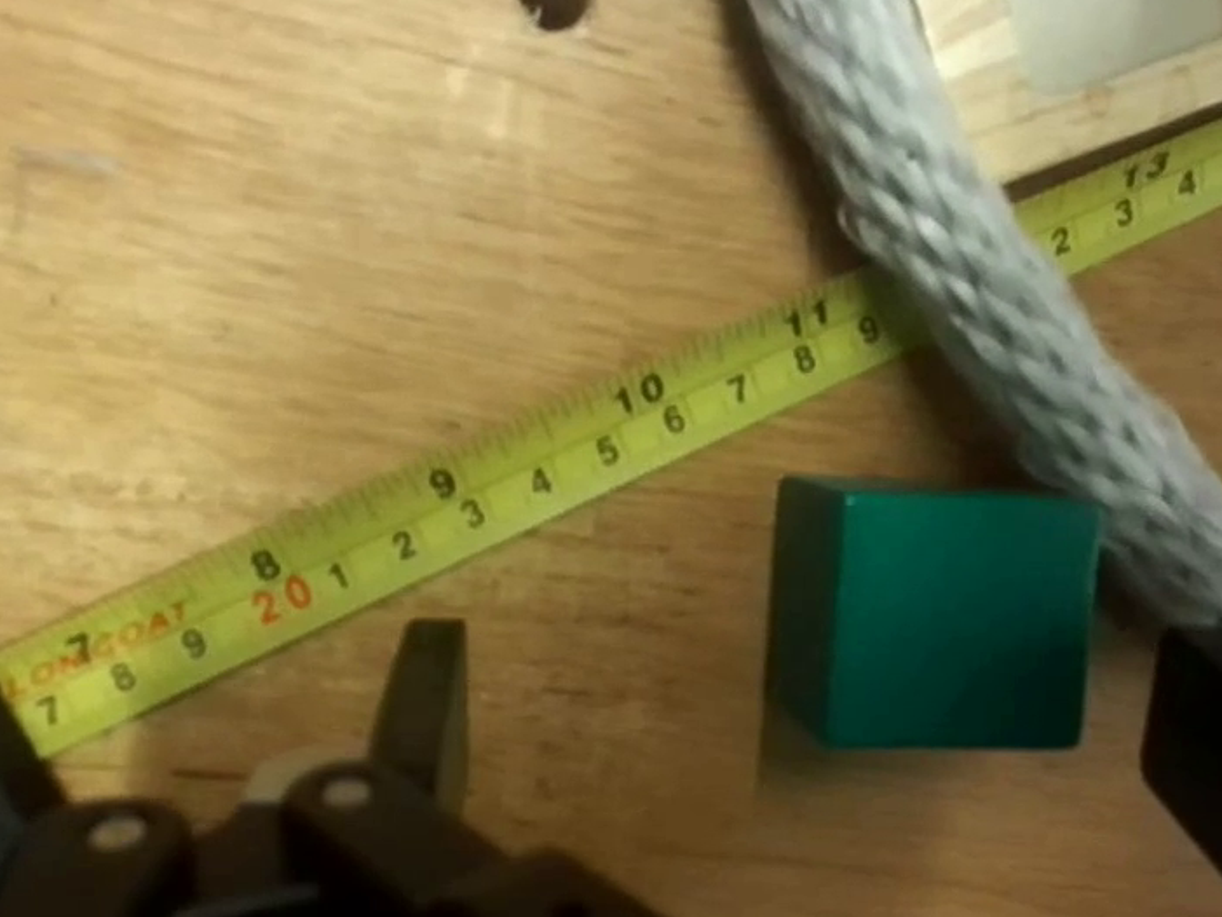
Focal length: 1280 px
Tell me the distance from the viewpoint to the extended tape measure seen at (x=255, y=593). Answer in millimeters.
165 mm

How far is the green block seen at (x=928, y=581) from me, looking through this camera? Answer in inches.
6.0 in

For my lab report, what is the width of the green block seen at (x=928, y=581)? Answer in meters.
0.040 m

